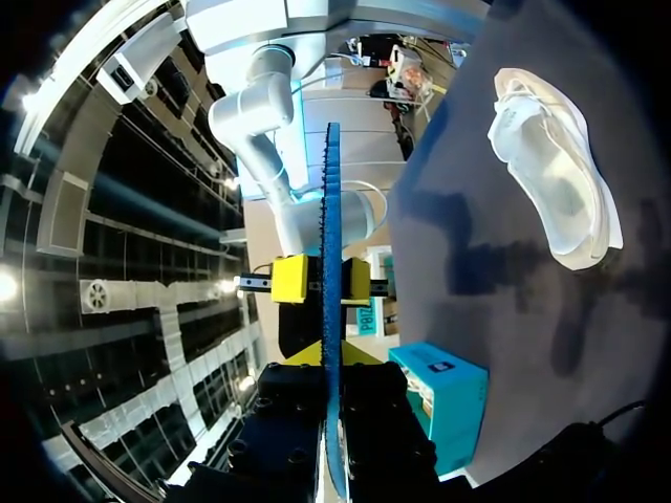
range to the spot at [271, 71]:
36.0 centimeters.
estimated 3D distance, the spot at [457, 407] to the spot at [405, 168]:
76.9 centimeters.
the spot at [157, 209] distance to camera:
279.1 centimeters.
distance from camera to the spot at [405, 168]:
75.2 centimeters.
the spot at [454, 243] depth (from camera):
49.6 centimeters.
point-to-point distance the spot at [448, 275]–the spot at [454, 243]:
9.2 centimeters.
